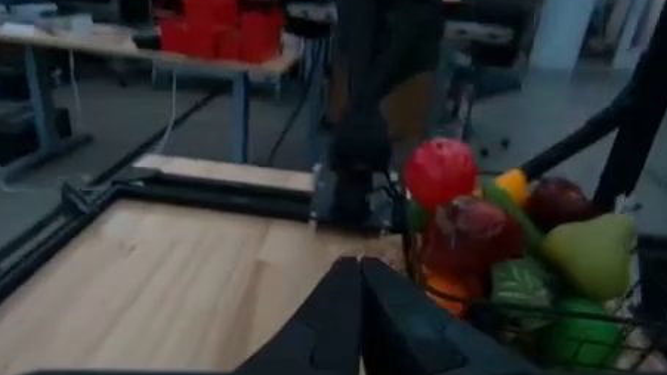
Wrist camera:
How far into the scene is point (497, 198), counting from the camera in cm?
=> About 51.2 centimetres
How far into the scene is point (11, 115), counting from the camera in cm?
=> About 289.0 centimetres
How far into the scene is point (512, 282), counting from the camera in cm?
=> About 39.1 centimetres
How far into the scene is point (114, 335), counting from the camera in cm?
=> About 47.7 centimetres
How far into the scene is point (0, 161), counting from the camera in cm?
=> About 275.4 centimetres
